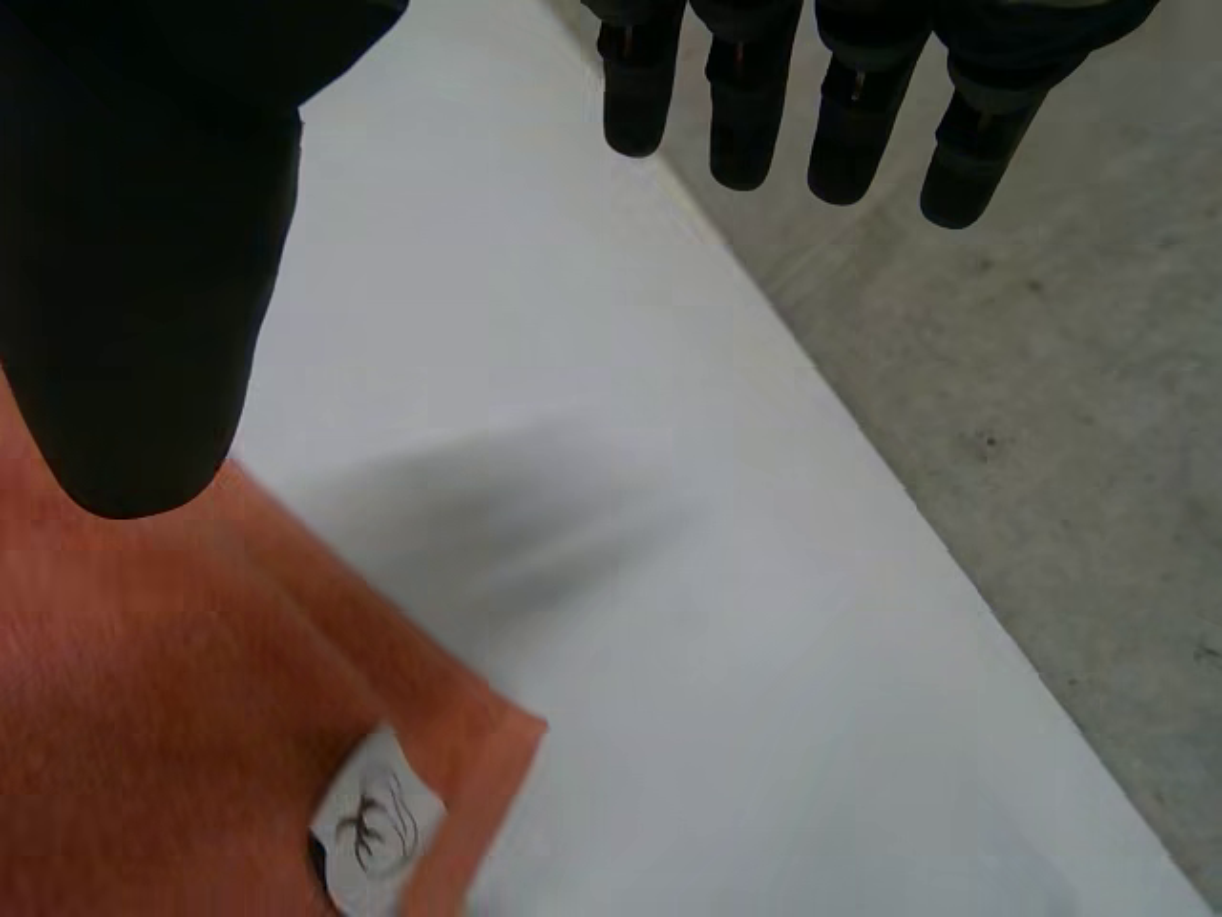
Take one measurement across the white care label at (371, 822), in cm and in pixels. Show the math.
Real size ≈ 3.4 cm
Opposite edges: (325, 800), (425, 849)
Apparent size = √((425 − 325)² + (849 − 800)²) = 111 px
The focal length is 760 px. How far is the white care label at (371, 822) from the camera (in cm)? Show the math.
Depth = focal length × real size ÷ apparent size = 760 × 3.4 ÷ 111 = 23.3 cm
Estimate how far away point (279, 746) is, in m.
0.221
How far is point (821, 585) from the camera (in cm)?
45.1
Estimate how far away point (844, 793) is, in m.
0.357
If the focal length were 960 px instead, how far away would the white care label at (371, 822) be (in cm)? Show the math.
Depth = focal length × real size ÷ apparent size = 960 × 3.4 ÷ 111 = 29.4 cm
